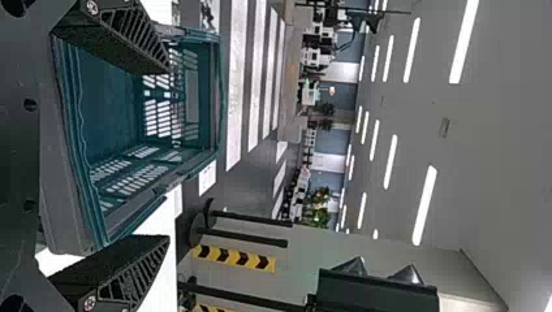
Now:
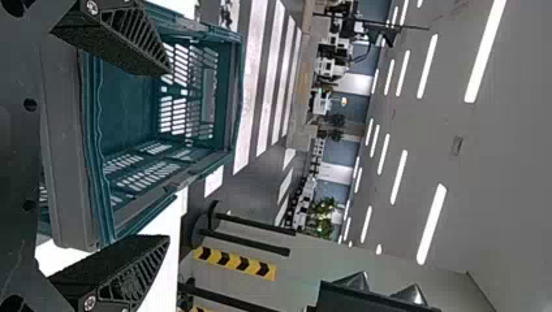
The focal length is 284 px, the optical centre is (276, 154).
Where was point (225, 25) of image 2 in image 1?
[207, 21]
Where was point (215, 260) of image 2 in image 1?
[214, 257]
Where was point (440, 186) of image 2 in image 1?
[431, 168]
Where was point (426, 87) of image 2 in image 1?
[412, 71]
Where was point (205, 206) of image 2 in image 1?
[200, 204]
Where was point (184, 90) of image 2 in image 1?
[167, 92]
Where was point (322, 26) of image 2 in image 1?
[305, 16]
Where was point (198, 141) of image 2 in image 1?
[185, 141]
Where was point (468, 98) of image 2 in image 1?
[452, 78]
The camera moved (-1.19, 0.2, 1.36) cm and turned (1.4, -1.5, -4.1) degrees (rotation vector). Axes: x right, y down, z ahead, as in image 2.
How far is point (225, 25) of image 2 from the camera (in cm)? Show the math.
Same point in image 1: (207, 21)
Lens distortion: small
Corrected for the turn = (207, 21) rotated by (-1.4, 1.5, 4.1) degrees = (225, 26)
Shift in y = 26 - 25 = 1 px, too small to triangulate
Estimated depth ≈ 241.5 cm
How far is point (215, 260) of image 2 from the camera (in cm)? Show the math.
Same point in image 1: (214, 257)
Lens distortion: small
Corrected for the turn = (214, 257) rotated by (-1.4, 1.5, 4.1) degrees = (214, 260)
Shift in x = 214 - 215 = -1 px, too small to triangulate
Estimated depth ≈ 261.5 cm
